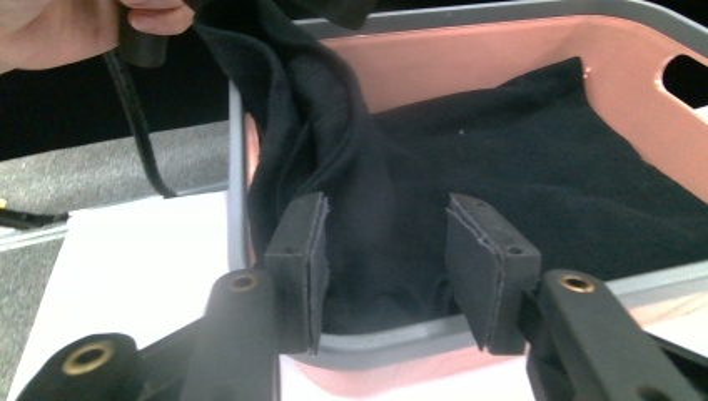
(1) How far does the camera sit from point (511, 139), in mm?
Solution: Approx. 250 mm.
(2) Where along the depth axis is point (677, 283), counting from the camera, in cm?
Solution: Approx. 9.4 cm.
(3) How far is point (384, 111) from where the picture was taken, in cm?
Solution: Approx. 26.7 cm.
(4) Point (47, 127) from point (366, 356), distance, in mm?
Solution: Approx. 1425 mm.
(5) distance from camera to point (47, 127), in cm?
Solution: Approx. 111.3 cm.
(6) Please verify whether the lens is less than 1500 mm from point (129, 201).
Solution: Yes.
